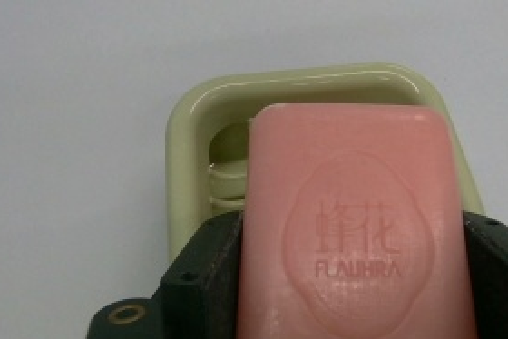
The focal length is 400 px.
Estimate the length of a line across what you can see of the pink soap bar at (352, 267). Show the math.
Physical size ~ 4.5 cm
Opposite edges: (242, 267), (467, 267)
Size in the image = 467 - 242 = 225 px
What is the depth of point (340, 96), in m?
0.13
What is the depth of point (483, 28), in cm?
17.6
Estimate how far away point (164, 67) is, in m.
0.16
